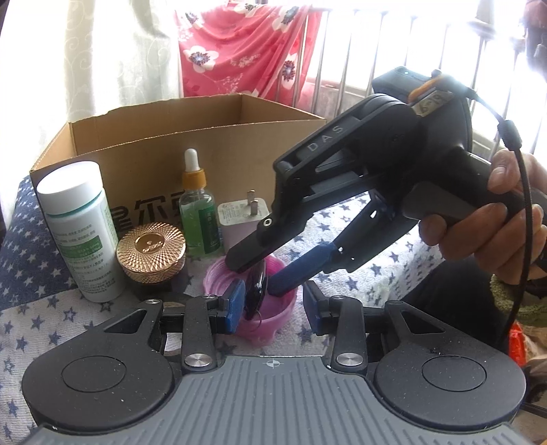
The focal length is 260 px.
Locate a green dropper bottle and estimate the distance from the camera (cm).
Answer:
[198,212], 19.4 cm

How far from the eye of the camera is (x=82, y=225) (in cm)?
12.4

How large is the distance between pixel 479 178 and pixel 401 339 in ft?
0.362

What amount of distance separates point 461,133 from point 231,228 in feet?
0.574

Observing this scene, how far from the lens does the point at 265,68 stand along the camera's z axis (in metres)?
1.135

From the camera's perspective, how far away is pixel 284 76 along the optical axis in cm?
122.2

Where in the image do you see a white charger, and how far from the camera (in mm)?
(239, 219), 193 mm

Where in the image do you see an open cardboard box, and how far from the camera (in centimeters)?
(219, 144), 20.2 centimeters

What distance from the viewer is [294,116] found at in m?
0.288

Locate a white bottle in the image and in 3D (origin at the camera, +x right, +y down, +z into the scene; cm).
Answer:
[82,226], at (-11.5, 0.0, 12.5)

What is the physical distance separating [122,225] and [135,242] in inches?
1.52

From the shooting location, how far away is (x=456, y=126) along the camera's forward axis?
11.9 centimetres

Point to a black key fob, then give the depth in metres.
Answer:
(255, 291), 0.147 metres

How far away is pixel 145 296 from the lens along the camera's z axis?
16.4 cm

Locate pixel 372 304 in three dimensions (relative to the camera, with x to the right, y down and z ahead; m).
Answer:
(0.090, 0.071, 0.214)

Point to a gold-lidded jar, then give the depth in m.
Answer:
(150, 253), 0.158 m

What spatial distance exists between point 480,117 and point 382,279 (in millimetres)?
858

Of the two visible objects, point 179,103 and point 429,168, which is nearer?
point 429,168

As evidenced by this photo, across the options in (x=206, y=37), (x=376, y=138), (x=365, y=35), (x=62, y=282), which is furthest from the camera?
(x=206, y=37)

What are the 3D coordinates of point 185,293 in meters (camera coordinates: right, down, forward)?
(-0.061, 0.047, 0.168)

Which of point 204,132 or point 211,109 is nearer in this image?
point 204,132

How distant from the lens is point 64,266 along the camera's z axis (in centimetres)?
18.2

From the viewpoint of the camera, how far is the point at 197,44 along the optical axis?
3.835 ft
